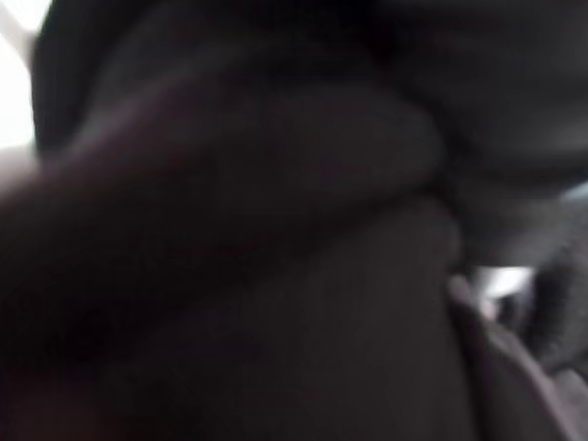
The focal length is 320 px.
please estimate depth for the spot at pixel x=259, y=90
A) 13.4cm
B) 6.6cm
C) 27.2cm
B)
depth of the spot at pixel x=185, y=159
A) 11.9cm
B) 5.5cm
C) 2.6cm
B)
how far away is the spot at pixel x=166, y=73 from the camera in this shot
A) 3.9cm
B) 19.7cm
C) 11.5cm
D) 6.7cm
D)
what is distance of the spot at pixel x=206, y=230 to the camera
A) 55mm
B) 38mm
A)
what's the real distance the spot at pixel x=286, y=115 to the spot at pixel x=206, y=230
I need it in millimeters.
28mm
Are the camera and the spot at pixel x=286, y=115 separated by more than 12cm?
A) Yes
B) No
B)
